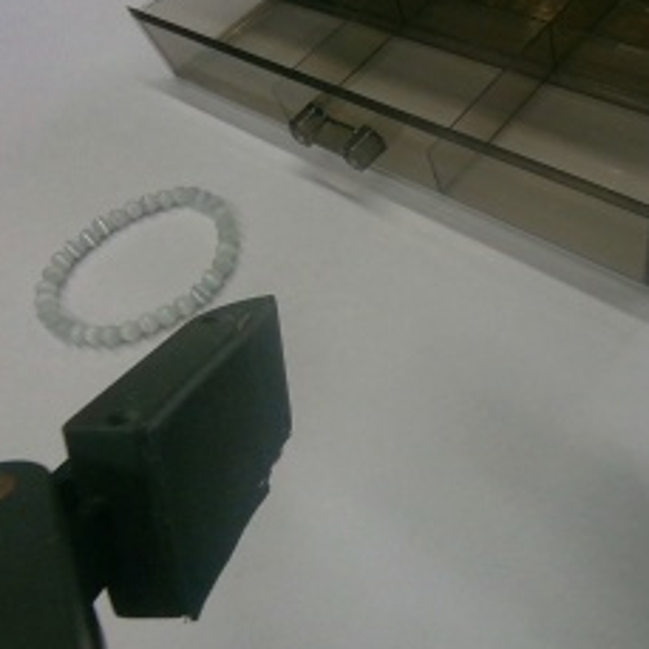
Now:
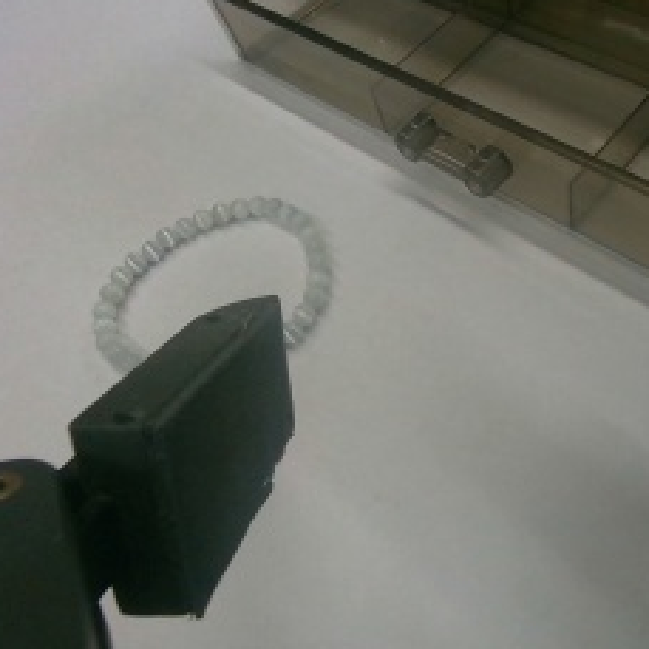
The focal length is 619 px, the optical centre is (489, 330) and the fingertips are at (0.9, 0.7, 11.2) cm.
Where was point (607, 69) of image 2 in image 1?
[484, 60]
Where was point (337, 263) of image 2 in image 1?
[244, 237]
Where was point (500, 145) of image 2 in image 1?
[372, 125]
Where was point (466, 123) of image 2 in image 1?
[349, 111]
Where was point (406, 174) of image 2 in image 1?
[306, 159]
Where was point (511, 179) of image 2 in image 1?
[385, 154]
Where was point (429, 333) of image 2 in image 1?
[316, 286]
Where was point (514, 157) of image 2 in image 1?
[385, 135]
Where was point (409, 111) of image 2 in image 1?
[301, 105]
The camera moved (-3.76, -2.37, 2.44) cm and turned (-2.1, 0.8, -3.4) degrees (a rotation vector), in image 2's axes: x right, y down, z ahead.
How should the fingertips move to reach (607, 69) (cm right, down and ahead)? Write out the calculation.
Same point in image 1: (484, 60)
Lens distortion: small
Corrected for the turn = (484, 60) rotated by (2.1, -0.8, 3.4) degrees = (492, 32)
Shift in x = 492 - 607 = -115 px
Pixels from centre = 492 - 489 = 3 px
Depth = (focal length · move right - pixels from centre · move ahead) / shift = (619 · (-3.76) - 3 · 2.44) / (-115) = (-2327.44 - 7.32) / (-115) = -2334.76 / (-115) = 20.3 cm
Right of the camera = (x - centre x) · depth / focal length = (607 - 489) · 20.3 / 619 = 3.9 cm
Down from the camera = (y - centre y) · depth / focal length = (69 - 330) · 20.3 / 619 = -8.6 cm
Offset = (right, down, depth) - fingertips = (3.9, -8.6, 20.3) - (0.9, 0.7, 11.2) = (3.0, -9.3, 9.1) cm
Between the fingers? no
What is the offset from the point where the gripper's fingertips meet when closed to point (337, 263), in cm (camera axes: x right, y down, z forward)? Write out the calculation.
Same point in image 1: (244, 237)
Lens distortion: small
Corrected for the turn = (244, 237) rotated by (2.1, -0.8, 3.4) degrees = (239, 198)
Shift in x = 239 - 337 = -98 px
Pixels from centre = 239 - 489 = -250 px
Depth = (focal length · move right - pixels from centre · move ahead) / shift = (619 · (-3.76) - (-250) · 2.44) / (-98) = (-2327.44 - (-610)) / (-98) = -1717.44 / (-98) = 17.5 cm
Right of the camera = (x - centre x) · depth / focal length = (337 - 489) · 17.5 / 619 = -4.3 cm
Down from the camera = (y - centre y) · depth / focal length = (263 - 330) · 17.5 / 619 = -1.9 cm
Offset = (right, down, depth) - fingertips = (-4.3, -1.9, 17.5) - (0.9, 0.7, 11.2) = (-5.2, -2.6, 6.3) cm
Between the fingers? no
